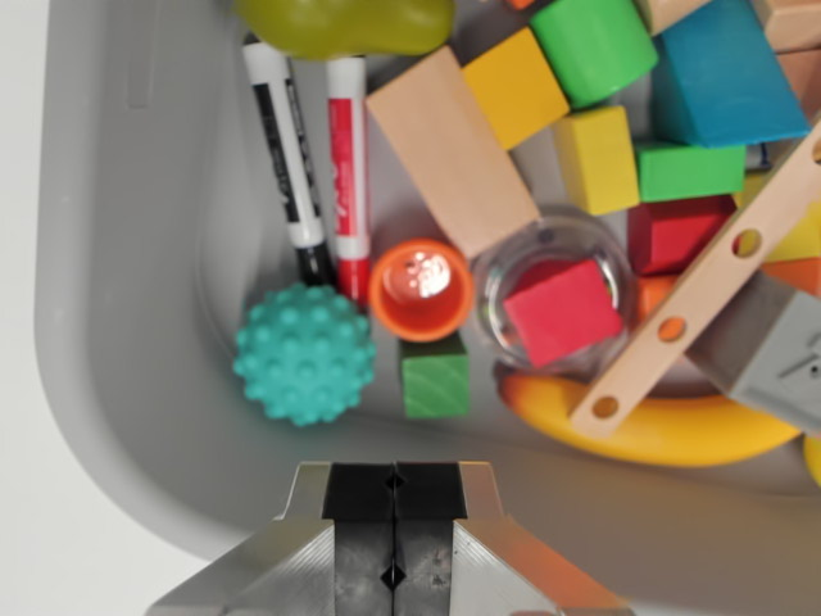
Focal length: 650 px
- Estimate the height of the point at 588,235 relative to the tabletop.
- About 0.0 centimetres.
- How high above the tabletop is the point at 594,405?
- About 2.8 centimetres.
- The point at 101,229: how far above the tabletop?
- About 10.5 centimetres.
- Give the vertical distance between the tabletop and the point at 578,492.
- About 3.9 centimetres.
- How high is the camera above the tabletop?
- About 32.8 centimetres.
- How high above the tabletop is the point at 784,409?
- About 6.0 centimetres.
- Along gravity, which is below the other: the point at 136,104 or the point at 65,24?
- The point at 136,104.
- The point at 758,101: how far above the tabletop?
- About 3.6 centimetres.
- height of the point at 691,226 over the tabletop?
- About 2.6 centimetres.
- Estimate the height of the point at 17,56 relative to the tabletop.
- About 0.0 centimetres.
